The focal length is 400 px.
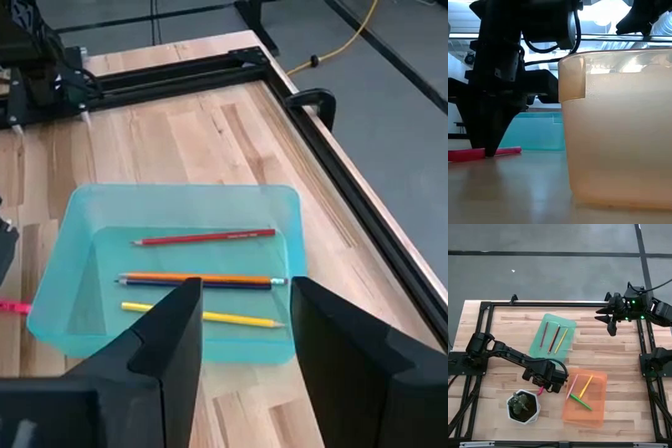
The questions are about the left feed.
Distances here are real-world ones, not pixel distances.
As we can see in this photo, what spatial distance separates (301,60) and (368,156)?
867 millimetres

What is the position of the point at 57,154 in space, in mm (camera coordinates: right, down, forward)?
(-250, -106, 600)

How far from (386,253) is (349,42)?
2.420 metres

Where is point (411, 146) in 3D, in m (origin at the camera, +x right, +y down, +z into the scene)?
(0.872, -0.363, 1.902)

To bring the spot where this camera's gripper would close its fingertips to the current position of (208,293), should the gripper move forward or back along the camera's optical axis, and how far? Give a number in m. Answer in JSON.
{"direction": "forward", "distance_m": 0.338}

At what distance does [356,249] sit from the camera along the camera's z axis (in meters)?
0.481

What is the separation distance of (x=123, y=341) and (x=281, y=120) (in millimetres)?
613

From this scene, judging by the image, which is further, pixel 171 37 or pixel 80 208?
pixel 171 37

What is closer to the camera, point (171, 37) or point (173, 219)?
point (173, 219)

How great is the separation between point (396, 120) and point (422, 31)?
1005mm

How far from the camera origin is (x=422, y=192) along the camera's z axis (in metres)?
1.718

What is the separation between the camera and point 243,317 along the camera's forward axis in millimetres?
424

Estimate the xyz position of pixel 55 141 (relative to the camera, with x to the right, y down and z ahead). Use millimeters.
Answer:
(-262, -128, 620)

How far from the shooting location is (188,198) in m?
0.480

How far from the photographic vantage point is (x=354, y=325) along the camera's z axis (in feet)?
0.254

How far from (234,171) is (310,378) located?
1.617 feet

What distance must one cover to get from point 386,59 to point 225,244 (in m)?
2.353

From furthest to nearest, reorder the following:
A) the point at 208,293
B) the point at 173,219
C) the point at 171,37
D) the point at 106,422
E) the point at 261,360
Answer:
the point at 171,37, the point at 173,219, the point at 208,293, the point at 261,360, the point at 106,422

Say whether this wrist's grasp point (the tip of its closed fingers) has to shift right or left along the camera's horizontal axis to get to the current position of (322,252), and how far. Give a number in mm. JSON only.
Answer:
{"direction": "right", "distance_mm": 109}

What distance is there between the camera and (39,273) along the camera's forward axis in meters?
0.465

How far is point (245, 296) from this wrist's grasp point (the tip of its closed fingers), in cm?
34.1

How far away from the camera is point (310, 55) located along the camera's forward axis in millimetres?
2430

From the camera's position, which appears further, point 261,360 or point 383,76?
point 383,76

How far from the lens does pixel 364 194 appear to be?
520mm

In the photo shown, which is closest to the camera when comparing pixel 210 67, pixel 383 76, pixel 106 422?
pixel 106 422

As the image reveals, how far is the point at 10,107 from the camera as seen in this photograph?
62.6cm

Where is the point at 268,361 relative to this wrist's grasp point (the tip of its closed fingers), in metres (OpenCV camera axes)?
(0.035, 0.114, 0.282)
